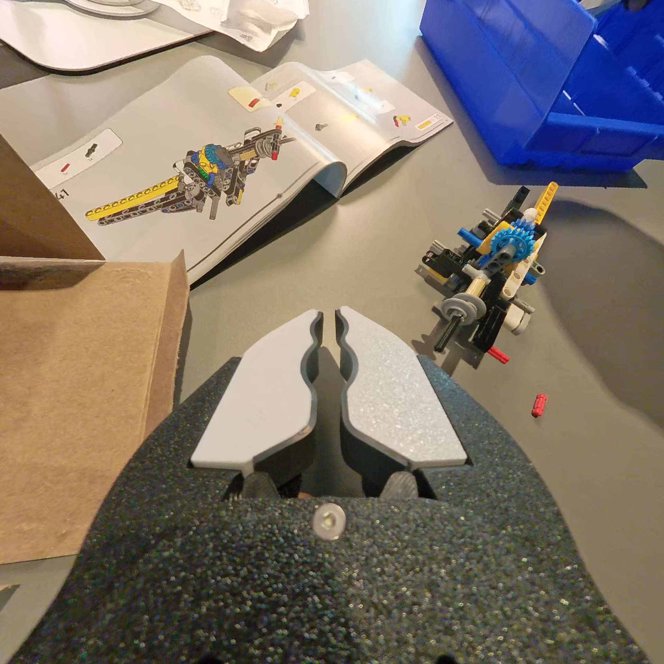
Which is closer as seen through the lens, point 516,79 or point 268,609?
point 268,609

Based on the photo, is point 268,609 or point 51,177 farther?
point 51,177

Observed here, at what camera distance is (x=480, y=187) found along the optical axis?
0.262m

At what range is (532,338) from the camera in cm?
20.0

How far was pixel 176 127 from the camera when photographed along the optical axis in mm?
183

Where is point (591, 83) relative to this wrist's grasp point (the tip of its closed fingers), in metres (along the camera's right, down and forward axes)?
(0.327, -0.303, 0.206)

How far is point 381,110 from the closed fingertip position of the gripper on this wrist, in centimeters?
25.3

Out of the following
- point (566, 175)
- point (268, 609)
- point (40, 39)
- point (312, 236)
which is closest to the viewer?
point (268, 609)

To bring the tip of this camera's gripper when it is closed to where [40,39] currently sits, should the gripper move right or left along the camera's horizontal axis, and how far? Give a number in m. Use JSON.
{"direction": "left", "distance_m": 0.234}

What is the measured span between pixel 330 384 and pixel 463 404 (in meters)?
0.091

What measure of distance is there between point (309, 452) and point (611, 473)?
0.206 metres

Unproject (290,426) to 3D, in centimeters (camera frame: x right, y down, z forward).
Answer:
(-1.1, 2.4, 7.1)

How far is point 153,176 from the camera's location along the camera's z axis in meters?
0.176

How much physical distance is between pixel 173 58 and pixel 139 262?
231mm

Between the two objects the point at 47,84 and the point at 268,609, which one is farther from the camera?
the point at 47,84

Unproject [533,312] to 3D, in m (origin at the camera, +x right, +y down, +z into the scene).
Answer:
(0.152, -0.015, 0.210)

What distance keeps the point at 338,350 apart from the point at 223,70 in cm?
21.2

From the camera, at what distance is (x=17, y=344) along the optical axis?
0.442 ft

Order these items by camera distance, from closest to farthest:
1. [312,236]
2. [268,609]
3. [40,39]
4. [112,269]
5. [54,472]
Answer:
1. [268,609]
2. [54,472]
3. [112,269]
4. [312,236]
5. [40,39]

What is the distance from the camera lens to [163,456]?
64mm

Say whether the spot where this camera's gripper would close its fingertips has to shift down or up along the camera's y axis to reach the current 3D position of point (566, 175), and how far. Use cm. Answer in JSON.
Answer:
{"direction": "up", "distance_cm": 15.7}

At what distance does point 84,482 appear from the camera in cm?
11.8

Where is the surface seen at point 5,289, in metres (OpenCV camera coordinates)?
(-0.169, -0.022, 0.144)

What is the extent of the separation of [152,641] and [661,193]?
531 millimetres

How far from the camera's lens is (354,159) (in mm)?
219

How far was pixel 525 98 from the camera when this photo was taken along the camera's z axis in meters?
0.238

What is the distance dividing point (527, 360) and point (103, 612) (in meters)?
0.226
